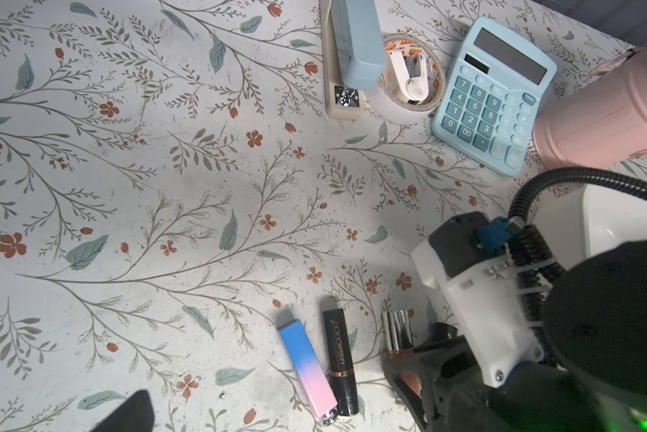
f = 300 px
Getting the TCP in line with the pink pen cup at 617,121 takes thirty-three centimetres to the right and five centimetres up.
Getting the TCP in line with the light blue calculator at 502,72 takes twenty-four centimetres to the right and nine centimetres up.
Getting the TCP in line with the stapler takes five centimetres to the right and eleven centimetres up.
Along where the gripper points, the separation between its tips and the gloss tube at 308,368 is ten centimetres.
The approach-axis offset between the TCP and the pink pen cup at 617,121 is twenty-six centimetres.
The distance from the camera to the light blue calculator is thirty-five centimetres.
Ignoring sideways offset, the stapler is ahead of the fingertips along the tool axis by twenty-four centimetres.
